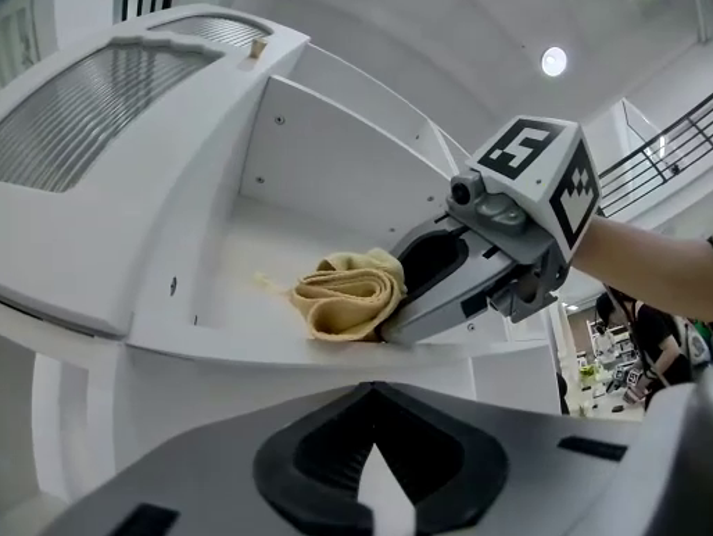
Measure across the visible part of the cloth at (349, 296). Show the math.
True size ≈ 7.3 cm
Opposite edges: (291, 303), (404, 291)
Apparent size = √((404 − 291)² + (303 − 291)²) = 114 px
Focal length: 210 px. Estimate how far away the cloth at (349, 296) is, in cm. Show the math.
Distance = focal length × true size ÷ apparent size = 210 × 7.3 ÷ 114 = 13.4 cm
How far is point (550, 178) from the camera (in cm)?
8.2
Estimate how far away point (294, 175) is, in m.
0.348
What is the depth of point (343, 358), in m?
0.125
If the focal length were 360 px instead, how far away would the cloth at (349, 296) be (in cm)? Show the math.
Distance = focal length × true size ÷ apparent size = 360 × 7.3 ÷ 114 = 23.1 cm
